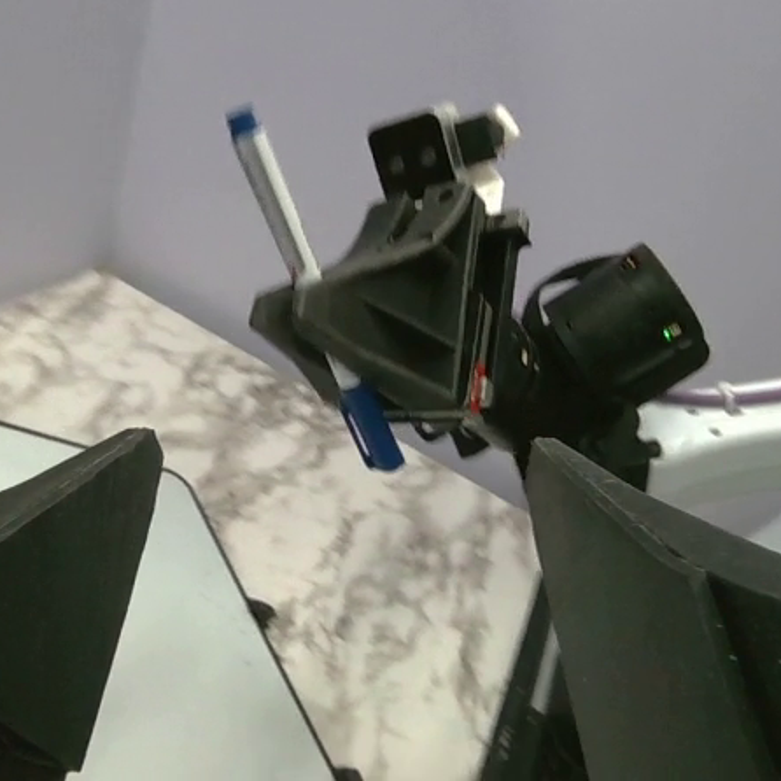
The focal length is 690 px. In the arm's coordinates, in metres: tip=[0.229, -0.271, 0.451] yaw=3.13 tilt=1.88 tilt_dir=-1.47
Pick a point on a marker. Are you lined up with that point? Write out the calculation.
Marker: at (361, 408)
Where the gripper would land, going straight down: below the image
Error right in the image ≈ 0.021 m
Error up in the image ≈ 0.093 m
Image right, in the arm's axes = (cos(yaw), sin(yaw)) = (cos(3.13), sin(3.13)) = (-1.000, 0.012)
Image up, in the arm's axes = (-sin(yaw), cos(yaw)) = (-0.012, -1.000)
Move = error right × image right + error up × image up = 0.021 × (-1.000, 0.012) + 0.093 × (-0.012, -1.000) = (-0.022, -0.093) m
Goal = tip + move = (0.229, -0.271) + (-0.022, -0.093) = (0.207, -0.364) m
Distance to move = √((-0.022)² + (-0.093)²) = 0.096 m
Lined up (within 0.02 m)? 0.096 ≥ 0.02, so no
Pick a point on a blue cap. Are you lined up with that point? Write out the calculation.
Blue cap: at (240, 119)
Where the gripper would land, going straight down: below the image
Error right in the image ≈ -0.045 m
Error up in the image ≈ 0.101 m
Image right, in the arm's axes = (cos(yaw), sin(yaw)) = (cos(3.13), sin(3.13)) = (-1.000, 0.012)
Image up, in the arm's axes = (-sin(yaw), cos(yaw)) = (-0.012, -1.000)
Move = error right × image right + error up × image up = -0.045 × (-1.000, 0.012) + 0.101 × (-0.012, -1.000) = (0.044, -0.102) m
Goal = tip + move = (0.229, -0.271) + (0.044, -0.102) = (0.273, -0.373) m
Distance to move = √(0.044² + (-0.102)²) = 0.111 m
Lined up (within 0.02 m)? 0.111 ≥ 0.02, so no
